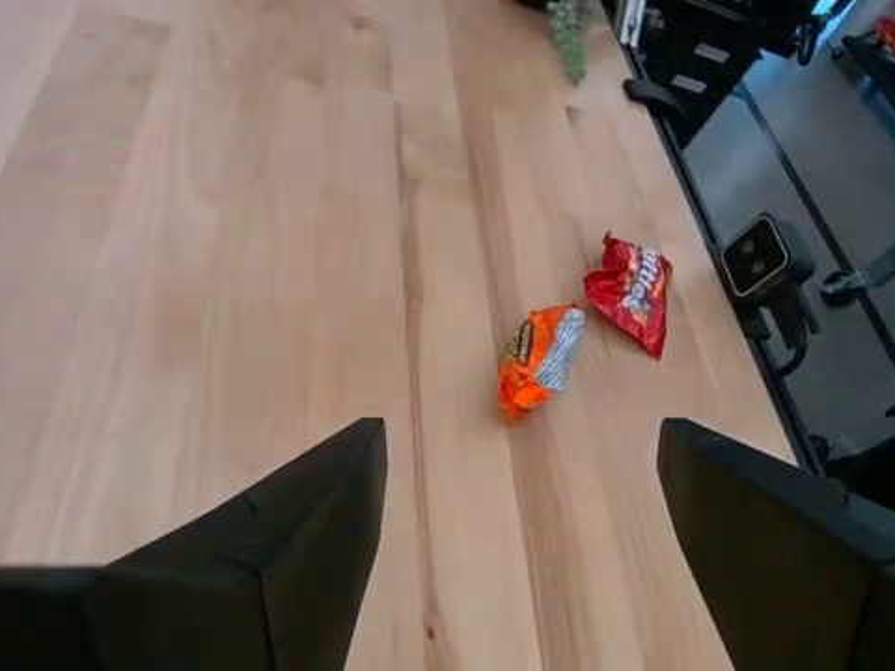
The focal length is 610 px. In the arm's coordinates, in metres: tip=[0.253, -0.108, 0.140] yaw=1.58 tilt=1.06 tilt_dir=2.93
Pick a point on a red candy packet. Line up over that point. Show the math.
Red candy packet: at (627, 286)
Going straight down, the gripper lands at: (354, 631)
Offset right in the picture ≈ 0.137 m
Offset up in the picture ≈ 0.198 m
Picture right, in the arm's axes = (cos(yaw), sin(yaw)) = (cos(1.58), sin(1.58)) = (-0.009, 1.000)
Picture up, in the arm's axes = (-sin(yaw), cos(yaw)) = (-1.000, -0.009)
Move = offset right × picture right + offset up × picture up = 0.137 × (-0.009, 1.000) + 0.198 × (-1.000, -0.009) = (-0.199, 0.135) m
New position = tip + move = (0.253, -0.108) + (-0.199, 0.135) = (0.054, 0.027) m
Distance to move = √((-0.199)² + 0.135²) = 0.240 m
Lined up before moving (within 0.02 m)? 0.240 ≥ 0.02, so no
